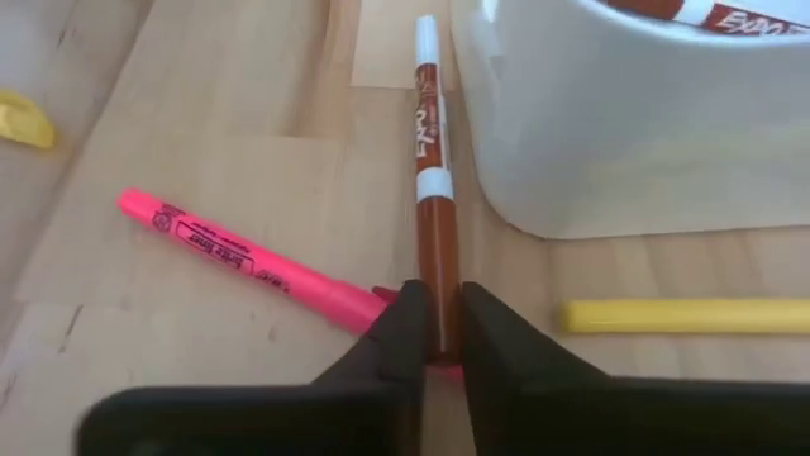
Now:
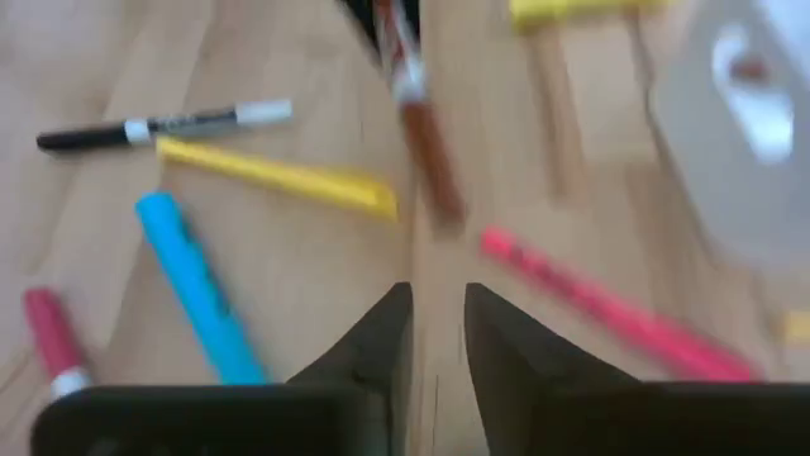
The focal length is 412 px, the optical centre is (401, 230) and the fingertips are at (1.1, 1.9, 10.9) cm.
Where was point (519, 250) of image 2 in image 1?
[168, 212]
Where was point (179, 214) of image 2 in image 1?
out of view
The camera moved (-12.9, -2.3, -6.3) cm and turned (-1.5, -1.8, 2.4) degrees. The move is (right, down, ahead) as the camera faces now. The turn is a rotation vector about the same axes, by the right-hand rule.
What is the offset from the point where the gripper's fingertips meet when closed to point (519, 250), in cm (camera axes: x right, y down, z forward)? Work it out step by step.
Match in image 1: (168, 212)
Lens distortion: small
Corrected for the turn = (168, 212) rotated by (1.5, 1.8, -2.4) degrees = (184, 211)
Parallax in x = 184 − 519 = -335 px
Pixels from centre = 184 − 401 = -217 px
Depth = (focal length × move right − pixels from centre × move ahead) ÷ parallax = (412 × (-12.9) − (-217) × (-6.3)) ÷ (-335) = (-5314.8 − 1367.1) ÷ (-335) = -6681.9 ÷ (-335) = 19.9 cm
Right of the camera = (x − centre x) × depth ÷ focal length = (519 − 401) × 19.9 ÷ 412 = 5.7 cm
Down from the camera = (y − centre y) × depth ÷ focal length = (250 − 230) × 19.9 ÷ 412 = 1.0 cm
Offset = (right, down, depth) − fingertips = (5.7, 1.0, 19.9) − (1.1, 1.9, 10.9) = (4.6, -0.9, 9.0) cm
Between the fingers? no
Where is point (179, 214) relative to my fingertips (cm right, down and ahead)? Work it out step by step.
Match in image 1: out of view, so can't triangulate
Depth by eye ≈ 19.3 cm
Right of the camera = (x − centre x) × depth ÷ focal length = (179 − 401) × 19.3 ÷ 412 = -10.4 cm
Down from the camera = (y − centre y) × depth ÷ focal length = (214 − 230) × 19.3 ÷ 412 = -0.7 cm
Offset = (right, down, depth) − fingertips = (-10.4, -0.7, 19.3) − (1.1, 1.9, 10.9) = (-11.5, -2.6, 8.4) cm
Between the fingers? no
